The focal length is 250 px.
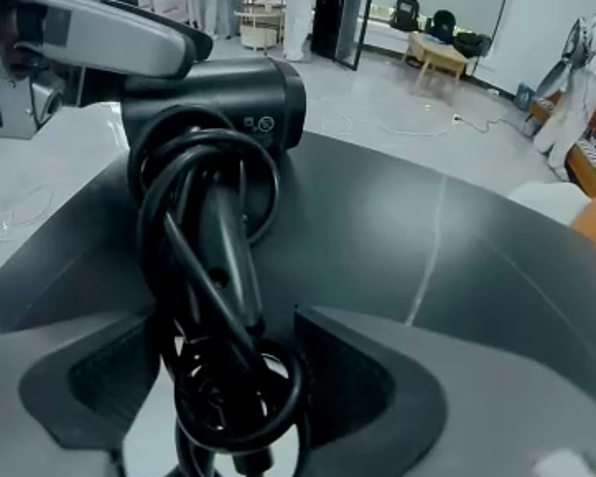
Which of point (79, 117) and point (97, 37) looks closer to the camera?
point (97, 37)

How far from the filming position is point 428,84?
102.04 inches

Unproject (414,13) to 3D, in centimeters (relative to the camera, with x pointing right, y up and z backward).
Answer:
(176.3, 278.3, -250.5)

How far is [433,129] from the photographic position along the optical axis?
76.58 inches

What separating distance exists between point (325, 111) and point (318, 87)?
44.6 centimetres

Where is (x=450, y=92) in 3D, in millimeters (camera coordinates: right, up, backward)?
(1895, 1575, -2566)

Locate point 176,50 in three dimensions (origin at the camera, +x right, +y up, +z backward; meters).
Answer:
(-0.053, 0.088, -0.086)

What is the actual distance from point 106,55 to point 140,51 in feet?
0.064

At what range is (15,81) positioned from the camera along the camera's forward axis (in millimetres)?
70

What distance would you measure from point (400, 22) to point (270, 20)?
5.868ft

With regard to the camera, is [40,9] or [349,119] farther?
[349,119]

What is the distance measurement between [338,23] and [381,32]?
98.3cm

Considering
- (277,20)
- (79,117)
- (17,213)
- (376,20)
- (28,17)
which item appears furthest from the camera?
(376,20)

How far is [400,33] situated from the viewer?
2.756 m

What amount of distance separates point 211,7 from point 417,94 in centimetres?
283.6

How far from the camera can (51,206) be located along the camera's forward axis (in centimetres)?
92.4

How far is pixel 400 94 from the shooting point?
226.0 centimetres

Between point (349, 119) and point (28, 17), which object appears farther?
point (349, 119)

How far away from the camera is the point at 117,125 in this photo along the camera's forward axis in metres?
1.377

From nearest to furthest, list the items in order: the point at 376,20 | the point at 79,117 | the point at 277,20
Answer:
the point at 79,117 < the point at 277,20 < the point at 376,20

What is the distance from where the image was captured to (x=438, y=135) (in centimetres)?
189.7

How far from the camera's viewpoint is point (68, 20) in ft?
0.186

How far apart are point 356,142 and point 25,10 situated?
1.776 meters
